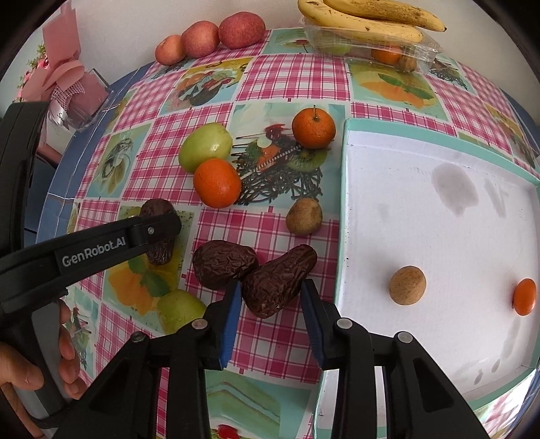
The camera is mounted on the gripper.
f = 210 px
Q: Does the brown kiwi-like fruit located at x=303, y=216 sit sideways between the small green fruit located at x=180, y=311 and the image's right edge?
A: yes
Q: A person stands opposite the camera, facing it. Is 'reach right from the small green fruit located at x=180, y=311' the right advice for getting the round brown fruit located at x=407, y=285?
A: no
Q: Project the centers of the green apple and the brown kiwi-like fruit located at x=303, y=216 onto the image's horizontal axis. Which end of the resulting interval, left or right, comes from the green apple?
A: left
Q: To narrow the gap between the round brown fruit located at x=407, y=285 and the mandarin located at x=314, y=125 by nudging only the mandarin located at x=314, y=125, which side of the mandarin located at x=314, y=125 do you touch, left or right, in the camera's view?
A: left
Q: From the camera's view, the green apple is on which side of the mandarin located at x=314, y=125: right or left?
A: left
